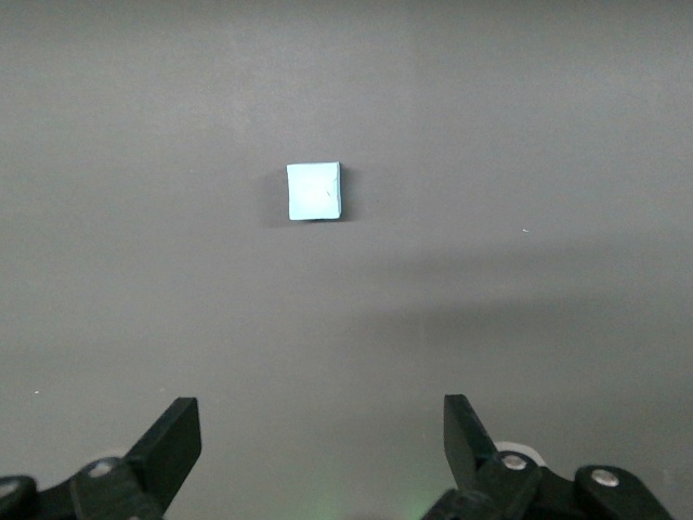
**Question:** Distance from the spot at pixel (x=243, y=86) to the blue block at (x=314, y=191), in millimetres? Roughly is fine. Just the number.
**Answer:** 158

**Question:** The spot at pixel (x=93, y=182): less than 300 millimeters from camera? Write 1 for yes and 0 for no.
**Answer:** 0

**Question:** Which of the blue block at (x=314, y=191) or the spot at pixel (x=371, y=325) is the shorter distance from the camera?
**Answer:** blue block at (x=314, y=191)

